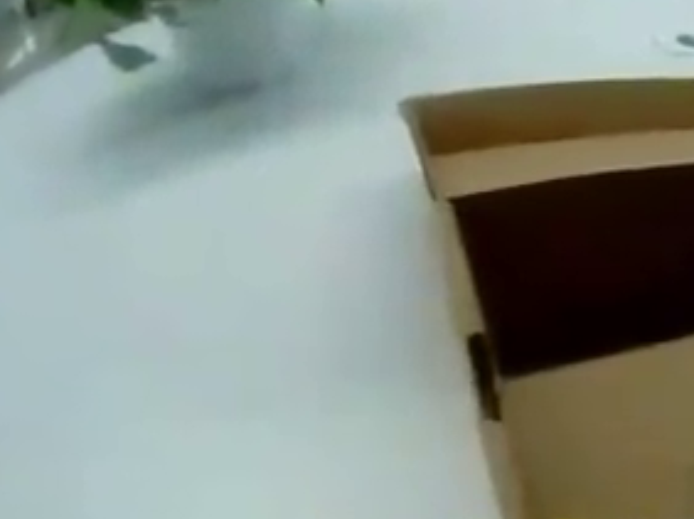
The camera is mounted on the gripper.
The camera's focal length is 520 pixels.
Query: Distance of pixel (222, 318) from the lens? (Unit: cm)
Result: 30.2
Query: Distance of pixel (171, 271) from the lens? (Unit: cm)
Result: 34.6
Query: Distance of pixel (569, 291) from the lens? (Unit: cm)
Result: 21.3
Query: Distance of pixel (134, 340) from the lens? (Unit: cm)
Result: 31.2
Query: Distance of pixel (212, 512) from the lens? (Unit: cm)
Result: 21.9
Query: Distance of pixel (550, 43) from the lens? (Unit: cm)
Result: 47.1
